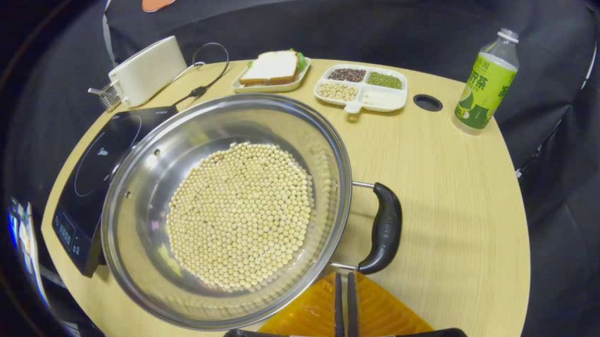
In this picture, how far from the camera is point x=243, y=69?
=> 534 mm
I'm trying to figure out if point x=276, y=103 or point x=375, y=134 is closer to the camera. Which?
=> point x=276, y=103
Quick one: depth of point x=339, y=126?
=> 334 mm
